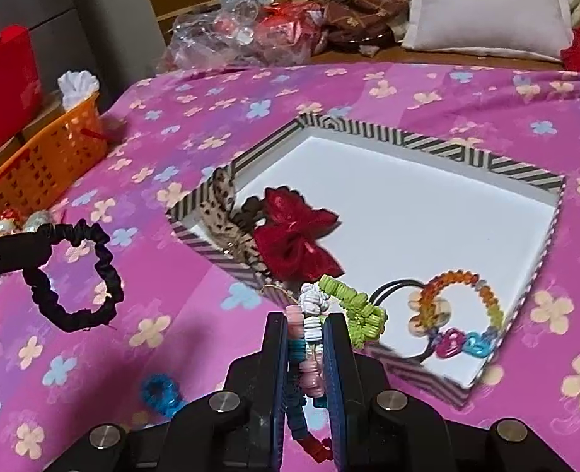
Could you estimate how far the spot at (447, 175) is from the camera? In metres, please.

0.374

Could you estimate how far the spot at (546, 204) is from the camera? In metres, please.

0.309

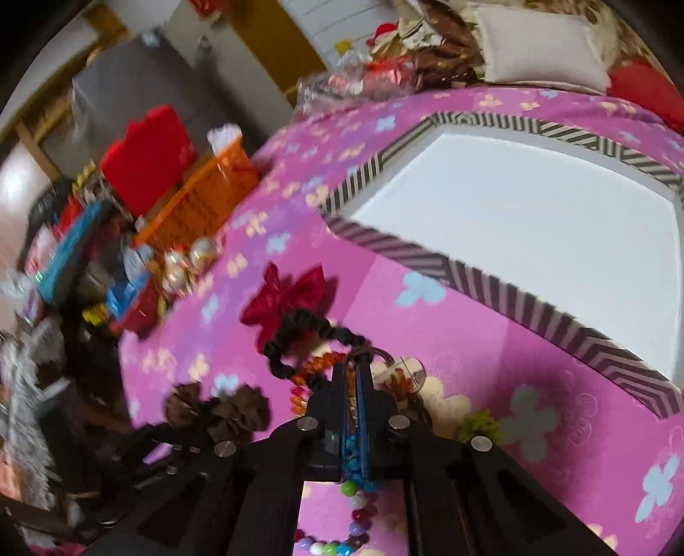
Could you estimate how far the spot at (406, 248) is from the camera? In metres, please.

0.170

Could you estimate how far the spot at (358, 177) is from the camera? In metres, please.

0.252

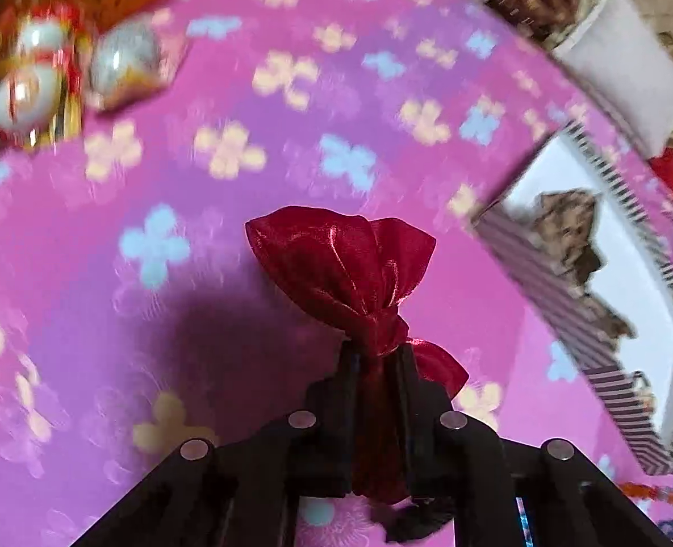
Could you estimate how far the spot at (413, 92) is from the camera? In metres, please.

0.257

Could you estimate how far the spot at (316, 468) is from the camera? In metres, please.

0.068

